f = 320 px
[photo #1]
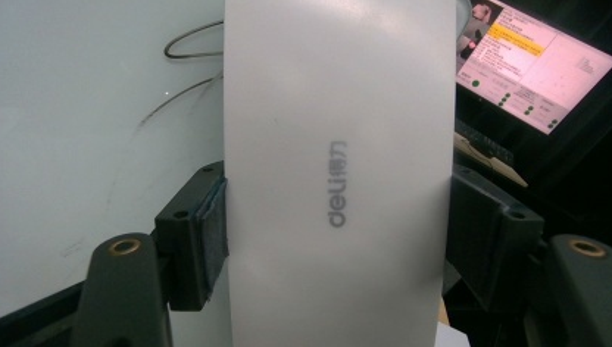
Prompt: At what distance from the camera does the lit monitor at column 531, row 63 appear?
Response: 54.7 in

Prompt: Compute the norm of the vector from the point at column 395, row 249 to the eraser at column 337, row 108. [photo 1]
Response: 1.7 in

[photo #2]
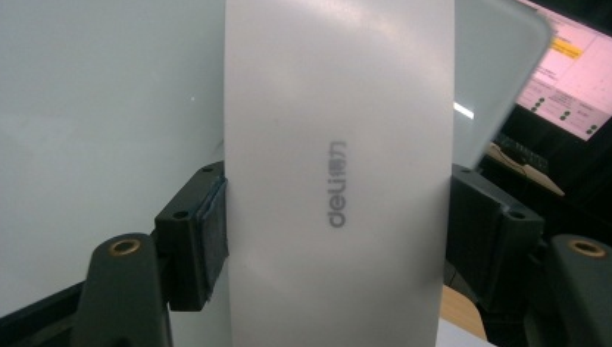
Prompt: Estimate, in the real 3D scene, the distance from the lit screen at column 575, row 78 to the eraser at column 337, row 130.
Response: 67.5 in

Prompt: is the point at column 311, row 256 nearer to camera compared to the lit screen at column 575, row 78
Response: Yes

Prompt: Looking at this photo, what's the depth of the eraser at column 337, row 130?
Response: 3.4 in

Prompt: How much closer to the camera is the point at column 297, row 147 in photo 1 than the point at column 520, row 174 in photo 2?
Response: 40.4 in

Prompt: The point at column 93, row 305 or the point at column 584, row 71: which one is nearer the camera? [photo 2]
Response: The point at column 93, row 305

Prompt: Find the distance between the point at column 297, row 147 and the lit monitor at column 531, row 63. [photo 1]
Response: 67.1 in

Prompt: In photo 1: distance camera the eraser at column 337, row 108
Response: 3.4 in

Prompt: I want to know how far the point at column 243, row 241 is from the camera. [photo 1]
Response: 3.6 in

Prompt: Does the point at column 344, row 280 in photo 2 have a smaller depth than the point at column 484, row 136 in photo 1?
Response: Yes

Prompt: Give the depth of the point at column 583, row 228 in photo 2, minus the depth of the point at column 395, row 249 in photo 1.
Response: 39.4 in

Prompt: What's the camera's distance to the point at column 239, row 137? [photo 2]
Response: 3.4 in

